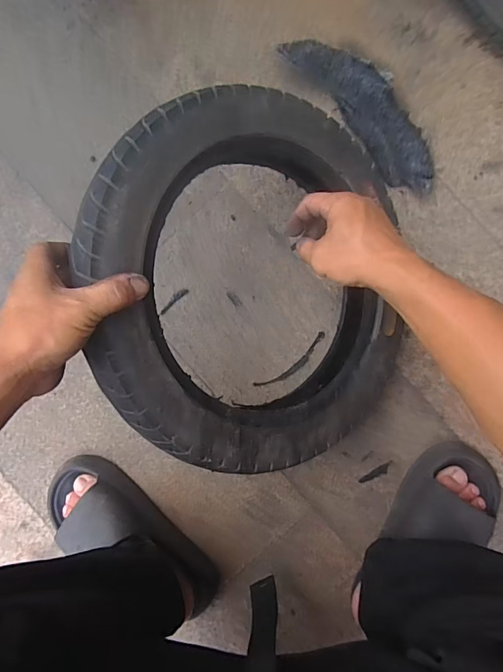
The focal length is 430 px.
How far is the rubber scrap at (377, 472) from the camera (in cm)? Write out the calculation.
Endpoints: (357, 481), (390, 466)
Physical span ≈ 4.7 cm
Span in pixels = √((390 − 357)² + (481 − 466)²) = 36 px
Depth = focal length × physical span ÷ span in pixels = 430 × 4.7 ÷ 36 = 56.1 cm
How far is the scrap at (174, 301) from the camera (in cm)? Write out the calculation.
Endpoints: (159, 313), (187, 288)
Physical span ≈ 5.0 cm
Span in pixels = √((187 − 159)² + (313 − 288)²) = 38 px
Depth = focal length × physical span ÷ span in pixels = 430 × 5.0 ÷ 38 = 56.6 cm
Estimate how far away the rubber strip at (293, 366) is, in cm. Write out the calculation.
Endpoints: (256, 387), (325, 333)
Physical span ≈ 11.5 cm
Span in pixels = √((325 − 256)² + (387 − 333)²) = 88 px
Depth = focal length × physical span ÷ span in pixels = 430 × 11.5 ÷ 88 = 56.2 cm
